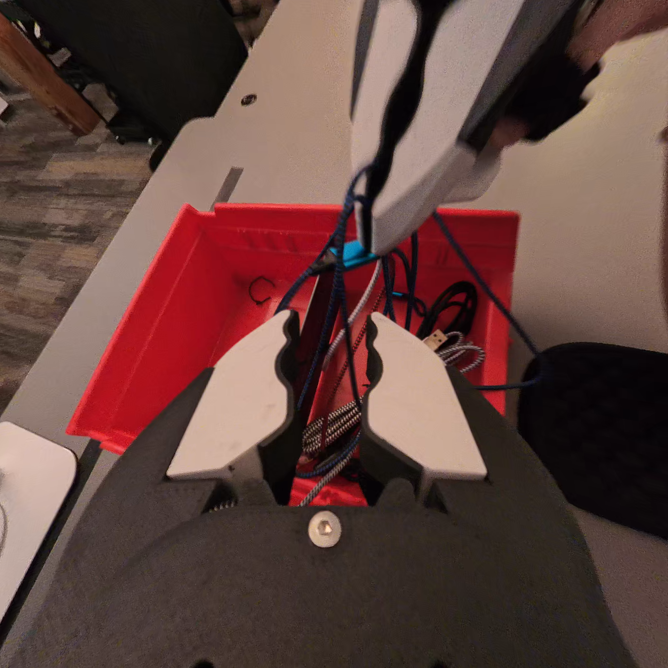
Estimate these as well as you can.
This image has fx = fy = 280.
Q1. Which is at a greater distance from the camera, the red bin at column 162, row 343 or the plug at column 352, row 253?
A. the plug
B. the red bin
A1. B

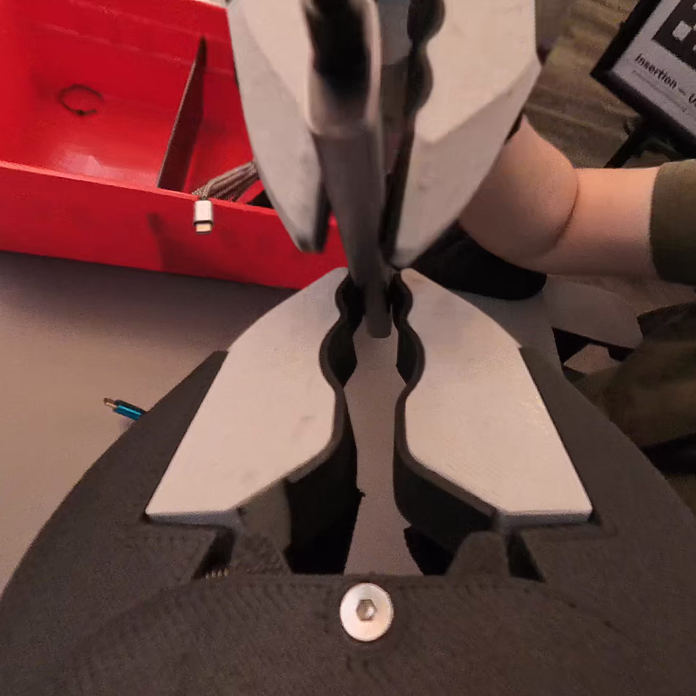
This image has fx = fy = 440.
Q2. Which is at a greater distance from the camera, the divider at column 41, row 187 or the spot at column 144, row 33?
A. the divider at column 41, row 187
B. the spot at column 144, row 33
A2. B

